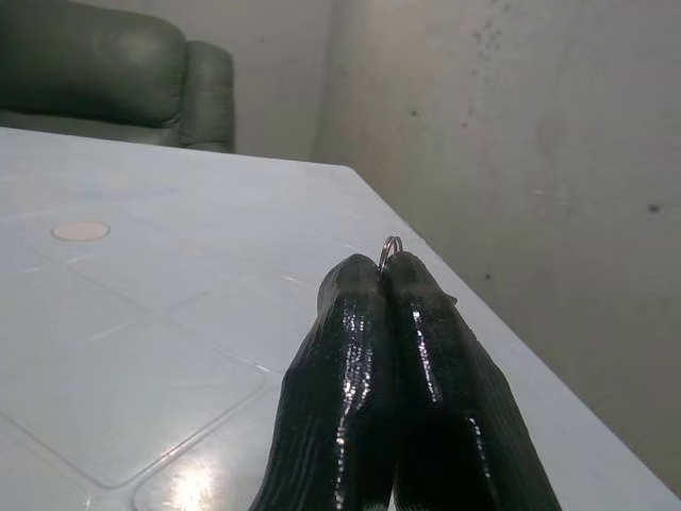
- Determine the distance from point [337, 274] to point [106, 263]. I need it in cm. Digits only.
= 36
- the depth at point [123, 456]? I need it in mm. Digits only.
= 218
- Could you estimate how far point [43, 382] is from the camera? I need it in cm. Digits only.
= 25
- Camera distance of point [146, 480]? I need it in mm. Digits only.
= 208
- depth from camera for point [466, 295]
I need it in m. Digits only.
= 0.44
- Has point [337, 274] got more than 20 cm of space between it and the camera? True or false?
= False.
